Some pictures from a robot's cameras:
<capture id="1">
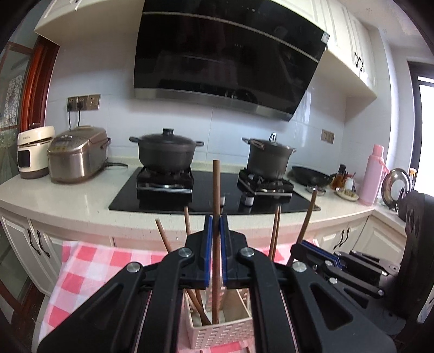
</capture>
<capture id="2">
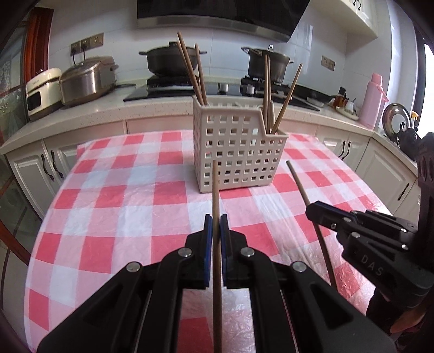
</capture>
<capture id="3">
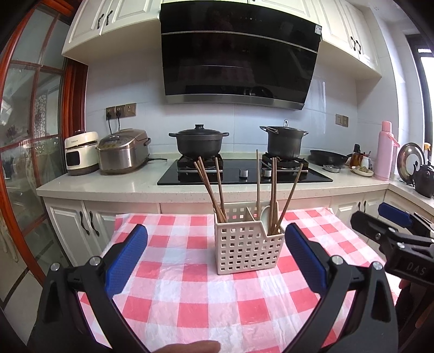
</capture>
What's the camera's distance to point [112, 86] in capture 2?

0.647m

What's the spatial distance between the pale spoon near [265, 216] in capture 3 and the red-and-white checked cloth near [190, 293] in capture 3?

0.240m

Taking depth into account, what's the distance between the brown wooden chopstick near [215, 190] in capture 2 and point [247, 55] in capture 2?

1.082m

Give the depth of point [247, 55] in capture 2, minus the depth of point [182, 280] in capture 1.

0.785m

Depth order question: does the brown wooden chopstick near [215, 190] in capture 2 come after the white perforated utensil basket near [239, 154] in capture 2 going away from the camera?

no

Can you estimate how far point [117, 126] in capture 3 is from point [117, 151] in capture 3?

0.462m

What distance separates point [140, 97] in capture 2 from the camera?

0.458m

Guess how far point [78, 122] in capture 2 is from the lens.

0.366m

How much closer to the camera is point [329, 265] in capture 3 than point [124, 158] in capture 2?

0.292m

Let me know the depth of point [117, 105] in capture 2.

0.412m

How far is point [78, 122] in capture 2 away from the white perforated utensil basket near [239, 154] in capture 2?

0.496m

